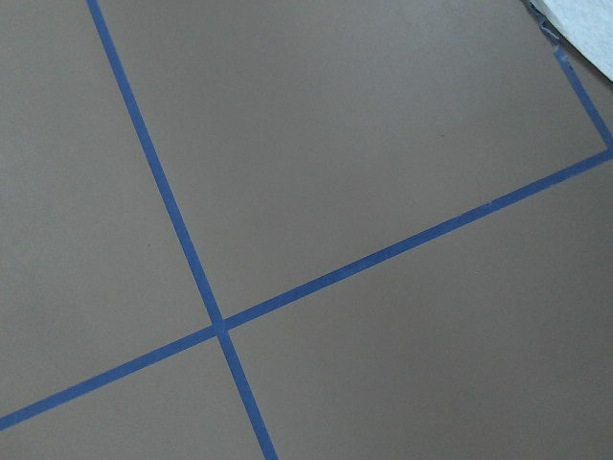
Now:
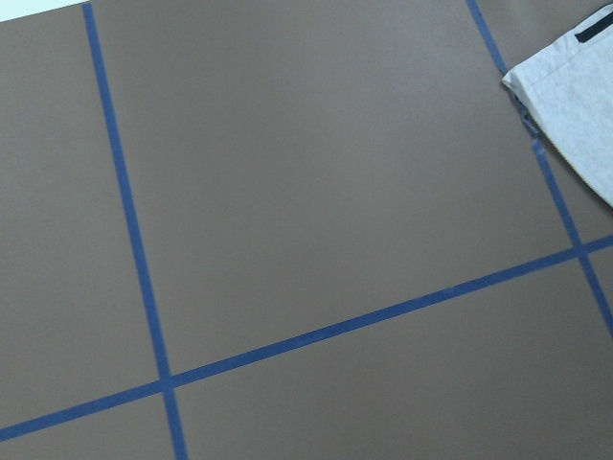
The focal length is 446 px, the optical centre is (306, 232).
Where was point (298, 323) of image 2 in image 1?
[340, 255]
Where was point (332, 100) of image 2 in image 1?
[346, 31]
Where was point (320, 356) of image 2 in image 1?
[366, 284]
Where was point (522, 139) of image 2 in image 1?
[543, 47]
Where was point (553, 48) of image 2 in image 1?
out of view
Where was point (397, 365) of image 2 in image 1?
[443, 284]
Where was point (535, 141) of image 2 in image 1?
[557, 48]
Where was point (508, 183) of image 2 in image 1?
[534, 93]
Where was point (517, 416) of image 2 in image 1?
[569, 320]
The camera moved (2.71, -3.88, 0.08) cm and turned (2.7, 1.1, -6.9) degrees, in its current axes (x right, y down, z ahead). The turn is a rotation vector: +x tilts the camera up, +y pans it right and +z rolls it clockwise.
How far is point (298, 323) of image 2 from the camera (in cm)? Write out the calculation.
Match in image 1: (340, 255)
Lens distortion: small
Corrected for the turn = (340, 255) rotated by (-2.7, -1.1, 6.9) degrees = (327, 279)
Parallax in y = 279 − 323 = -44 px
Pixels from centre = 279 − 232 = 47 px
Depth = (focal length × move down − pixels from centre × move ahead) / parallax = (446 × (-3.88) − 47 × 0.08) / (-44) = (-1730.48 − 3.76) / (-44) = -1734.24 / (-44) = 39.4 cm
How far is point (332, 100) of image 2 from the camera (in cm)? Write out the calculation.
Match in image 1: (346, 31)
Lens distortion: small
Corrected for the turn = (346, 31) rotated by (-2.7, -1.1, 6.9) degrees = (359, 62)
Parallax in y = 62 − 100 = -38 px
Pixels from centre = 62 − 232 = -170 px
Depth = (focal length × move down − pixels from centre × move ahead) / parallax = (446 × (-3.88) − (-170) × 0.08) / (-38) = (-1730.48 − (-13.6)) / (-38) = -1716.88 / (-38) = 45.2 cm
